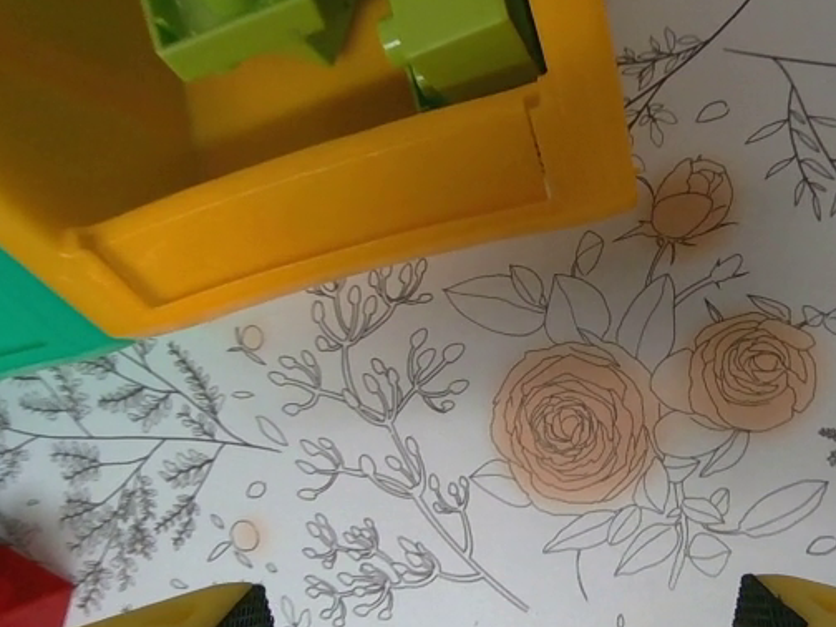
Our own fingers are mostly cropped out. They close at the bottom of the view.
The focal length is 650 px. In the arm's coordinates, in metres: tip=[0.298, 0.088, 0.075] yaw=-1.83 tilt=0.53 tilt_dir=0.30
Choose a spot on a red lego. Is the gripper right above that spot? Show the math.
Red lego: at (14, 602)
Going straight down, the gripper lands at: (579, 514)
Offset right in the picture ≈ -0.159 m
Offset up in the picture ≈ -0.031 m
Picture right, in the arm's axes = (cos(yaw), sin(yaw)) = (cos(-1.83), sin(-1.83)) = (-0.256, -0.967)
Picture up, in the arm's axes = (-sin(yaw), cos(yaw)) = (0.967, -0.256)
Move = offset right × picture right + offset up × picture up = -0.159 × (-0.256, -0.967) + (-0.031) × (0.967, -0.256) = (0.011, 0.162) m
Goal = tip + move = (0.298, 0.088) + (0.011, 0.162) = (0.309, 0.250) m
Length of the move = √(0.011² + 0.162²) = 0.162 m
Lined up (within 0.02 m)? 0.162 ≥ 0.02, so no
